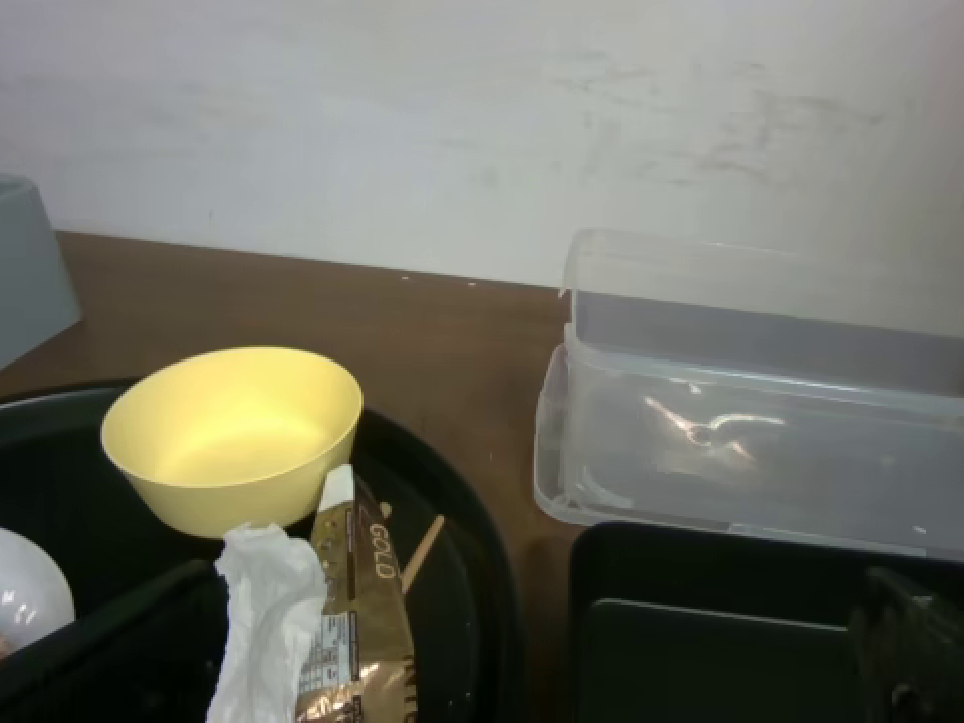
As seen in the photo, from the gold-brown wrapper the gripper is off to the right.
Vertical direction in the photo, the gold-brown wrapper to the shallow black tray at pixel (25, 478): up.
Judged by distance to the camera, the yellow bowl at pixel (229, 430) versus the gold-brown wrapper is farther.
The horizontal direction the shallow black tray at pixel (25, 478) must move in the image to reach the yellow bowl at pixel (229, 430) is right.
